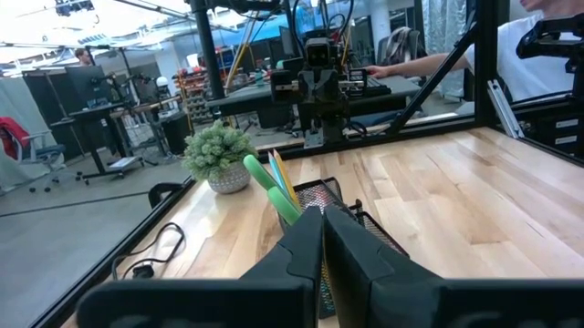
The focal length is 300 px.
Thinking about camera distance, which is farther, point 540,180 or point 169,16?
point 169,16

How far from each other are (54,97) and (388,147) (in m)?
4.810

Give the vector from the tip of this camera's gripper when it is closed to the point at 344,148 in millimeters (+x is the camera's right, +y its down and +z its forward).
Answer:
(96, -58, 519)

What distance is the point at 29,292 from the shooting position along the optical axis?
1.801 metres

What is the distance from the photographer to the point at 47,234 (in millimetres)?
2466

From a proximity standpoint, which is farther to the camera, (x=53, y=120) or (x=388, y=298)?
(x=53, y=120)

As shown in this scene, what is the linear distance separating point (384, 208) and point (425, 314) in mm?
360

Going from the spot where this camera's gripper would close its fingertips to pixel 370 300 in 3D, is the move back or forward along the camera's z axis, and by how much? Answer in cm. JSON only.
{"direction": "back", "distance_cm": 5.3}

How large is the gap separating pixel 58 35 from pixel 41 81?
0.672 meters

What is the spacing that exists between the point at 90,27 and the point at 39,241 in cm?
306.2

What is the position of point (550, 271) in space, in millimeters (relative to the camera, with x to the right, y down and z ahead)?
(217, 89, 248)

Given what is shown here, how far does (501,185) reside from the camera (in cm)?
37.1

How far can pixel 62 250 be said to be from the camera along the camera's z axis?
7.142ft

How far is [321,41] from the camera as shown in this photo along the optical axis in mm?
505

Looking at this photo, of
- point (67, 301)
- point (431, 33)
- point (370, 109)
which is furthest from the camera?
point (431, 33)

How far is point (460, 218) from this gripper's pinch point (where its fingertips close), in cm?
28.5

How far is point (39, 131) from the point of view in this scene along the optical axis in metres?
3.850

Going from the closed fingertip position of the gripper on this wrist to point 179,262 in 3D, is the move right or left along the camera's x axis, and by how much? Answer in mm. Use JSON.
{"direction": "left", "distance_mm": 153}

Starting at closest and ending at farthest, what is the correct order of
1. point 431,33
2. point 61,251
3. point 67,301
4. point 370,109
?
point 67,301, point 370,109, point 61,251, point 431,33

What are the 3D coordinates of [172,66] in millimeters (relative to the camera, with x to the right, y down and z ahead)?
(-1775, -1468, 4257)

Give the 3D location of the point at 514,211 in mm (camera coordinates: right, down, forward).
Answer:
(240, 49, 320)

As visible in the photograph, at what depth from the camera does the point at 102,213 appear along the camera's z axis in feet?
8.592

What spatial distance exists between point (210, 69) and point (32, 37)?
14.744 feet

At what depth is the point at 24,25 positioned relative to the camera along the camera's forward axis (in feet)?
12.441

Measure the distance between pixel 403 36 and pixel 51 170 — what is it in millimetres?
4699

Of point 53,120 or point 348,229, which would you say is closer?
point 348,229

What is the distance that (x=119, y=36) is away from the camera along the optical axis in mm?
4060
